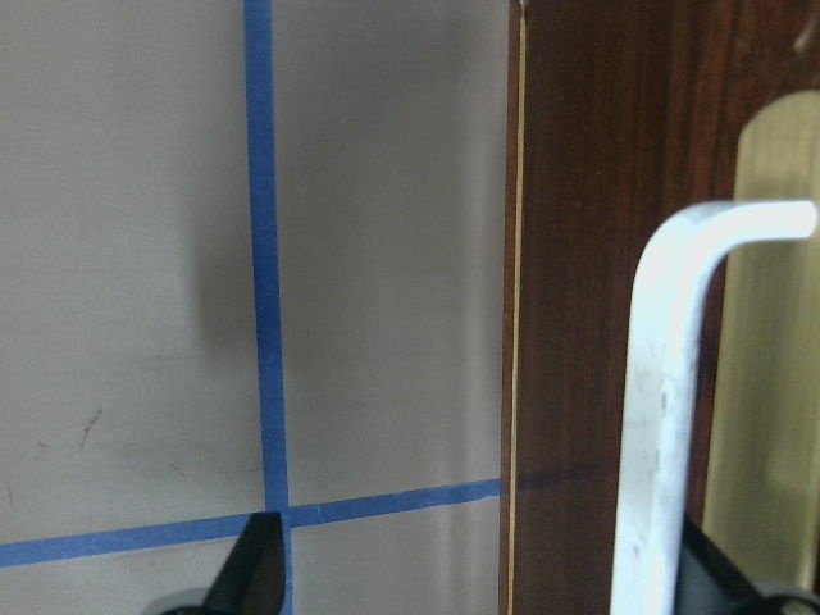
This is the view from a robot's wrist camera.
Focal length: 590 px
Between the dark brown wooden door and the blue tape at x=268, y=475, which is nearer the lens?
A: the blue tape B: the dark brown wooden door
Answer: B
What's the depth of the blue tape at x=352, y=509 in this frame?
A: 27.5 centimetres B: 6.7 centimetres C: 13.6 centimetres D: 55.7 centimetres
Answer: A
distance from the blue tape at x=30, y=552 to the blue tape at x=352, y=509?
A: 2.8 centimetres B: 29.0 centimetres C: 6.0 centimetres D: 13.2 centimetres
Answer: D
